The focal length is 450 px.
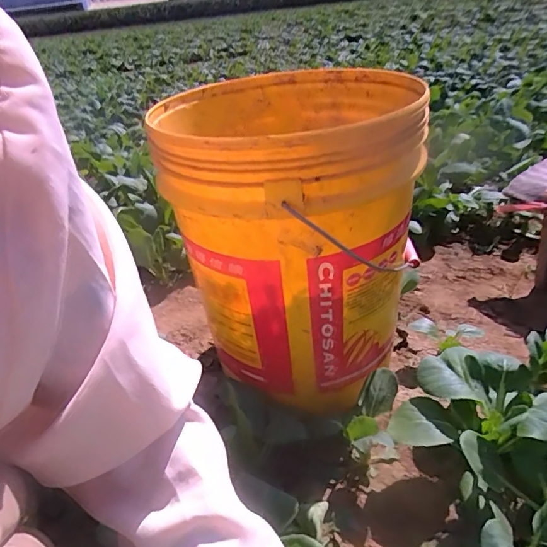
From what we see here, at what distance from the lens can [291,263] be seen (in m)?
0.43

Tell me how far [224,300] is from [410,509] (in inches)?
11.61

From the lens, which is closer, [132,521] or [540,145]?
[132,521]

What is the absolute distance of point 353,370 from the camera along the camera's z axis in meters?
0.54

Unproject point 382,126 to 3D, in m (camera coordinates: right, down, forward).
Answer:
(0.090, -0.121, 0.367)

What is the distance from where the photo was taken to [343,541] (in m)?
0.44

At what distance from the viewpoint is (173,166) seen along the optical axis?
41.5cm

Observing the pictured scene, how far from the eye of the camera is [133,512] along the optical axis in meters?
0.27

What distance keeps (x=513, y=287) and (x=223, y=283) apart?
0.56m

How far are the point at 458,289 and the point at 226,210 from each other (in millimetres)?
533

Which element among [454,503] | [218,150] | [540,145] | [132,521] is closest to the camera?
[132,521]

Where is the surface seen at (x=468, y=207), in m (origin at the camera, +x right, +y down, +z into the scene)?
(0.413, -0.141, 0.944)

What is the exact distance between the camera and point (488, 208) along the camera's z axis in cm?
98.1

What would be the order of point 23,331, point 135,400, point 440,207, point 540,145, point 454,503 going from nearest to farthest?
point 23,331 < point 135,400 < point 454,503 < point 440,207 < point 540,145

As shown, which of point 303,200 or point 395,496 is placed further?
point 395,496

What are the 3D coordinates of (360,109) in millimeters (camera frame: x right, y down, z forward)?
(111, -209, 570)

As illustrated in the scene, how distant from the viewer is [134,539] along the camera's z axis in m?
0.26

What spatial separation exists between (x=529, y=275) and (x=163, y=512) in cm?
77.2

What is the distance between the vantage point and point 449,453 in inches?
19.82

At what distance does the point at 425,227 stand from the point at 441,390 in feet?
1.75

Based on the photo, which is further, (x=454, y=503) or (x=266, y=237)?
(x=454, y=503)

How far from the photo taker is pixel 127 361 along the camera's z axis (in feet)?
0.77

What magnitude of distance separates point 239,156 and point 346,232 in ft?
0.41
